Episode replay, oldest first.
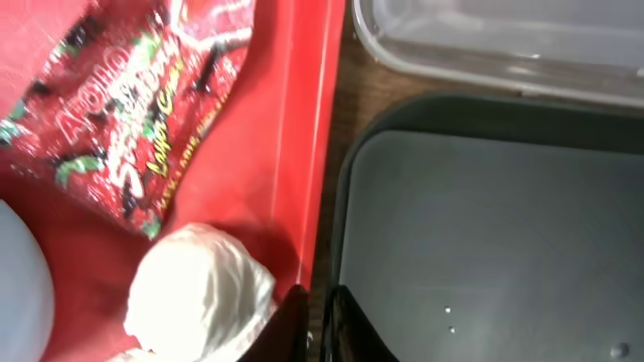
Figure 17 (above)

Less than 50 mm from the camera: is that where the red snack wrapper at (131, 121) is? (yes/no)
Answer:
no
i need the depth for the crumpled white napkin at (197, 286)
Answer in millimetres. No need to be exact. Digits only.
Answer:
81
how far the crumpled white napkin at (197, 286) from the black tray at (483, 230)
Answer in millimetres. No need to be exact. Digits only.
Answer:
106
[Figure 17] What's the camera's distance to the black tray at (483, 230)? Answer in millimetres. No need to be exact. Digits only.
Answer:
127
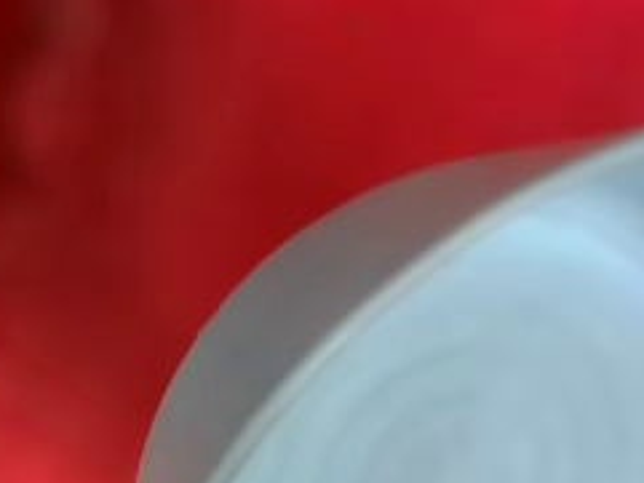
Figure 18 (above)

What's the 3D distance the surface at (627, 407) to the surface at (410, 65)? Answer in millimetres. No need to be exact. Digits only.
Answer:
97
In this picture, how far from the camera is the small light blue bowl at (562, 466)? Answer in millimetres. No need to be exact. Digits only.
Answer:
138
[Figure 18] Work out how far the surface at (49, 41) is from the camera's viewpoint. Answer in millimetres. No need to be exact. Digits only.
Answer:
200
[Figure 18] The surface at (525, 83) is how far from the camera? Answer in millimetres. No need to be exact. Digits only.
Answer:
208
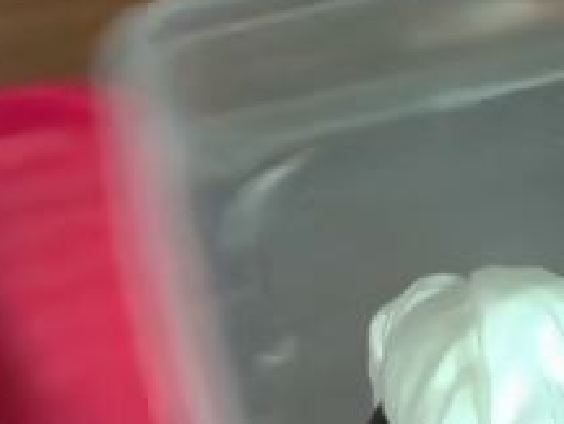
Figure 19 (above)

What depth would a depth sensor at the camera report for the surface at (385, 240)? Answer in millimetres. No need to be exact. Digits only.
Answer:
331
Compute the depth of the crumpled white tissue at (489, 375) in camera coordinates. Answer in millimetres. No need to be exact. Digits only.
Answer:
79
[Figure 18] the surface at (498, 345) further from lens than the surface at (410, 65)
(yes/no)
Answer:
no
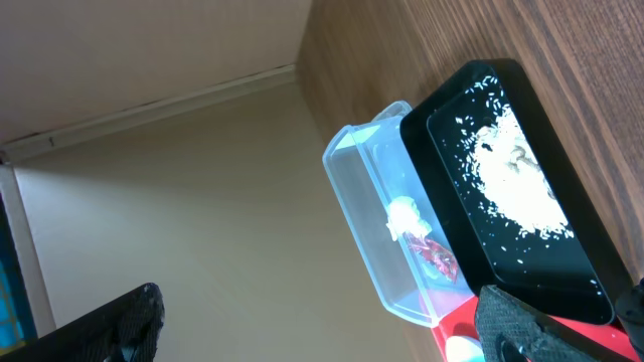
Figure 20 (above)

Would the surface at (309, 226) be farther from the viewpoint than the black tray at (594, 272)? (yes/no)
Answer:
yes
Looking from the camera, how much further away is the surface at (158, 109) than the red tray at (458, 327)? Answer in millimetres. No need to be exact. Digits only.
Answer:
244
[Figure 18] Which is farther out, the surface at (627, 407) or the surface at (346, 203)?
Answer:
surface at (346, 203)
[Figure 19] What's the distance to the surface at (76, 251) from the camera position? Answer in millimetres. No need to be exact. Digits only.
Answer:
332
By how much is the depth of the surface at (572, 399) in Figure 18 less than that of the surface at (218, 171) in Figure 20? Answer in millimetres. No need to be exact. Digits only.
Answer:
693
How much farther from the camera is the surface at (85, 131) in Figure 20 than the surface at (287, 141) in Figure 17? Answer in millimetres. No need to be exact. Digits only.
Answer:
663
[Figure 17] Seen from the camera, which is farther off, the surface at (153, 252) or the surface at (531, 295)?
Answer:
surface at (531, 295)
